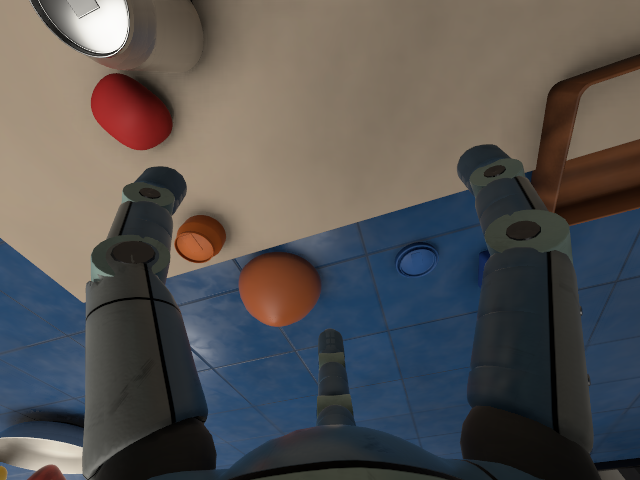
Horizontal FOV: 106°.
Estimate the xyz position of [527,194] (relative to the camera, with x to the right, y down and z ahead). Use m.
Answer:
(0.063, -0.014, 0.074)

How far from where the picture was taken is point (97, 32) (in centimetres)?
13.4

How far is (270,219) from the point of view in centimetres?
30.0

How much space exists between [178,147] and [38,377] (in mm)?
630

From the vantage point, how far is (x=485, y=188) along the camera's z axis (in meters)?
0.086

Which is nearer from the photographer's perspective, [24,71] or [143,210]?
[143,210]

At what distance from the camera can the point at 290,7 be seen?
19.4 cm

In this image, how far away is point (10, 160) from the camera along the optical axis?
255 millimetres

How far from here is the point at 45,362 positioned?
473mm

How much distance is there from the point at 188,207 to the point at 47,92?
0.150 m

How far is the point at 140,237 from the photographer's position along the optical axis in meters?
0.073

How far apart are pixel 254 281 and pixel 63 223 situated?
0.242 meters

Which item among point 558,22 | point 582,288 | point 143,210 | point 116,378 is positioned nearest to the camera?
point 116,378

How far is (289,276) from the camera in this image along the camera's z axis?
12.43 inches

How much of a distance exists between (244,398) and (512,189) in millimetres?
668

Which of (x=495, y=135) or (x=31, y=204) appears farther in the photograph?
(x=31, y=204)

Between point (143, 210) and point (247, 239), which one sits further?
point (247, 239)

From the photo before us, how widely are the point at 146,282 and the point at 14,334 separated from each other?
62.9 cm

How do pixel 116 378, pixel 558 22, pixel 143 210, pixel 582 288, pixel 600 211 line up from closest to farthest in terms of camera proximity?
pixel 116 378 < pixel 143 210 < pixel 558 22 < pixel 600 211 < pixel 582 288

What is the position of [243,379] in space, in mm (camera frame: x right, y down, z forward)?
(-164, 299, 521)

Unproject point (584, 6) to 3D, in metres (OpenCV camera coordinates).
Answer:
(0.215, -0.190, 0.197)

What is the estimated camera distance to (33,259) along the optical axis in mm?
327

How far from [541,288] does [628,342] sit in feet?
2.351
